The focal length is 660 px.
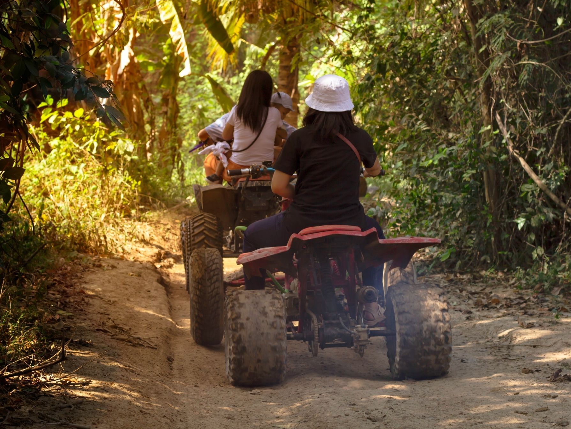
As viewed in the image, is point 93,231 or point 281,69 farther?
point 281,69

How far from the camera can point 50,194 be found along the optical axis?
892 cm

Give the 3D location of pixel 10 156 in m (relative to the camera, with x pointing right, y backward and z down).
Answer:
(-1.71, -4.09, -0.36)

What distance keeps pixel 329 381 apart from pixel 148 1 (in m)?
6.79

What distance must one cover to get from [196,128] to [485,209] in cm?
1514

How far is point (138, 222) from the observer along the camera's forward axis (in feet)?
34.9

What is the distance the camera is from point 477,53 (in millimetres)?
7465

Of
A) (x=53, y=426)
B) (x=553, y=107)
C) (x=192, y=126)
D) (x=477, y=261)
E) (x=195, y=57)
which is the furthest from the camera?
(x=192, y=126)

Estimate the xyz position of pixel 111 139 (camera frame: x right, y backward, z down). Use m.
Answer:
(-2.80, -10.61, -1.21)

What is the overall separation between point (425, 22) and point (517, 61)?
57.8 inches

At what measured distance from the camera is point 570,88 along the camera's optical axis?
6683mm

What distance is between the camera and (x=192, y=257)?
5867 mm

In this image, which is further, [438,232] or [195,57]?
[195,57]

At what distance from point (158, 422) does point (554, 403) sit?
7.91ft

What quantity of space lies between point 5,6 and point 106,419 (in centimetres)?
235

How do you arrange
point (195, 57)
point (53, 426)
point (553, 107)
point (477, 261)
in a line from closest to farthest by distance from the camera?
point (53, 426) < point (553, 107) < point (477, 261) < point (195, 57)

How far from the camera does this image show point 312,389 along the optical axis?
4483 millimetres

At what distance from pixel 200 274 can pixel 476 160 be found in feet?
12.2

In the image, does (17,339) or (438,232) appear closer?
(17,339)

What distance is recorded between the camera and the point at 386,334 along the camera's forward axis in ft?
15.4

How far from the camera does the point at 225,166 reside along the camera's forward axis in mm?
7267

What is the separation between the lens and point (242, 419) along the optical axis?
3.99 m

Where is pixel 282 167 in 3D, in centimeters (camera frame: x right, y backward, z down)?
(-2, -472, -34)
